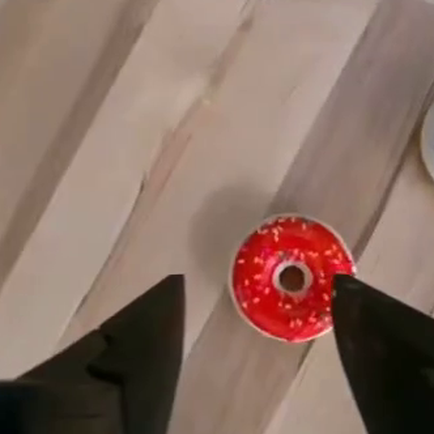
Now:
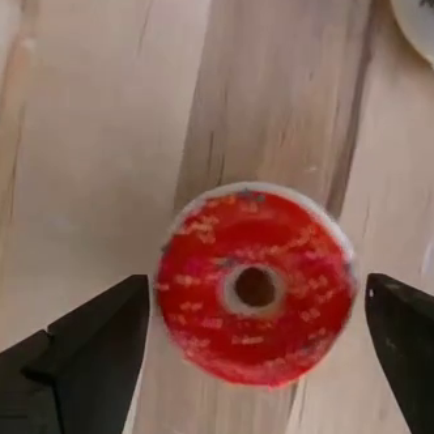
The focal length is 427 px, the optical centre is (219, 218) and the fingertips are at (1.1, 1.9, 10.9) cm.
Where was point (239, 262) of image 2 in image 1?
[288, 258]
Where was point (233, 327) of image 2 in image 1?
[274, 295]
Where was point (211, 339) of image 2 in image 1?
[260, 299]
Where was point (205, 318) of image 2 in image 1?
[260, 285]
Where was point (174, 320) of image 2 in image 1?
[241, 283]
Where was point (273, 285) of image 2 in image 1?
[304, 279]
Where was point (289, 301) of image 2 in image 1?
[312, 288]
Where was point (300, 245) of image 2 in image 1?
[326, 254]
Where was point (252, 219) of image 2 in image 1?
[302, 234]
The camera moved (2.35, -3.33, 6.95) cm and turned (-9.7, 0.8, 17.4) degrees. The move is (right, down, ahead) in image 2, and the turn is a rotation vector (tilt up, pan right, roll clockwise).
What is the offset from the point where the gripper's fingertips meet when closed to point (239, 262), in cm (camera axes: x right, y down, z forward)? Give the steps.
In image 1: (288, 258)
Lens distortion: small
Corrected for the turn = (288, 258) rotated by (9.7, -0.8, -17.4) degrees = (280, 165)
Shift in y = 165 − 262 = -97 px
Pixels from centre = 165 − 218 = -53 px
Depth = (focal length × move down − pixels from centre × move ahead) / shift = (427 × (-3.33) − (-53) × 6.95) / (-97) = (-1421.91 − (-368.35)) / (-97) = -1053.56 / (-97) = 10.9 cm
Right of the camera = (x − centre x) × depth / focal length = (239 − 219) × 10.9 / 427 = 0.5 cm
Down from the camera = (y − centre y) × depth / focal length = (262 − 218) × 10.9 / 427 = 1.1 cm
Offset = (right, down, depth) − fingertips = (0.5, 1.1, 10.9) − (1.1, 1.9, 10.9) = (-0.6, -0.8, 0.0) cm
Between the fingers? yes
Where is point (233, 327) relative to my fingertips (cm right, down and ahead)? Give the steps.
In image 1: (274, 295)
Lens distortion: small
Corrected for the turn = (274, 295) rotated by (9.7, -0.8, -17.4) degrees = (277, 204)
Shift in y = 204 − 327 = -123 px
Pixels from centre = 204 − 218 = -14 px
Depth = (focal length × move down − pixels from centre × move ahead) / shift = (427 × (-3.33) − (-14) × 6.95) / (-123) = (-1421.91 − (-97.3)) / (-123) = -1324.61 / (-123) = 10.8 cm
Right of the camera = (x − centre x) × depth / focal length = (233 − 219) × 10.8 / 427 = 0.4 cm
Down from the camera = (y − centre y) × depth / focal length = (327 − 218) × 10.8 / 427 = 2.8 cm
Offset = (right, down, depth) − fingertips = (0.4, 2.8, 10.8) − (1.1, 1.9, 10.9) = (-0.7, 0.9, -0.1) cm
Between the fingers? yes
